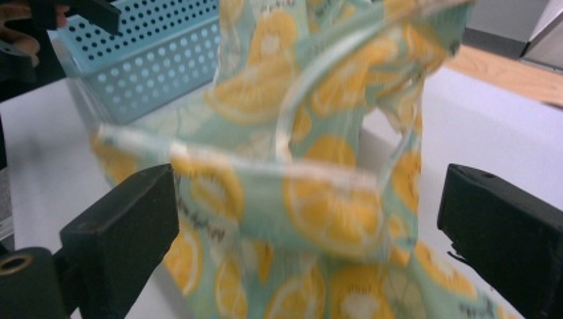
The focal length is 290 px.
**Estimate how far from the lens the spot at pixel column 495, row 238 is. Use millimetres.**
~73 mm.

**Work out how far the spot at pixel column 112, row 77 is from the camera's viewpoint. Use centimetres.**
~32.9 cm.

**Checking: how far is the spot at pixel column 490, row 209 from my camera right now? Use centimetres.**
~7.4 cm.

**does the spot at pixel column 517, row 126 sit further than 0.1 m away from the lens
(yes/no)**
Yes.

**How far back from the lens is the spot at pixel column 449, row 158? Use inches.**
~10.7 in.

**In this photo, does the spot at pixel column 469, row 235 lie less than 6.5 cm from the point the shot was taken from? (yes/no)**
No.

